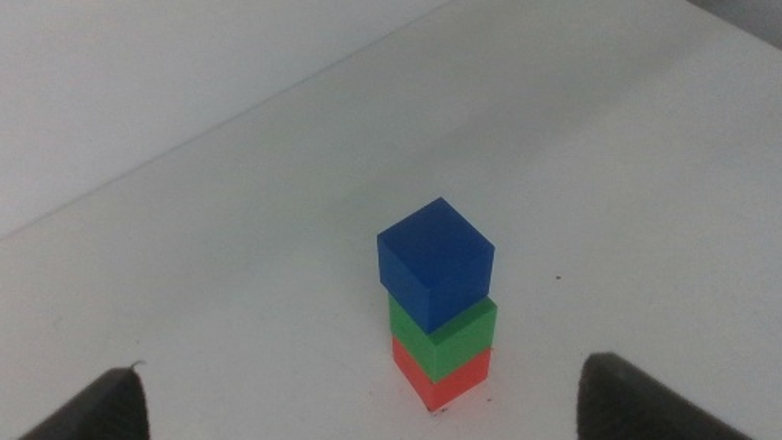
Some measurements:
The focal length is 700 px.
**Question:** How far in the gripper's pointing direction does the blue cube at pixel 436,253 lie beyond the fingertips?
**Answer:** 0.276 metres

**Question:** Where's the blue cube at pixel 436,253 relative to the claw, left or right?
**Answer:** right

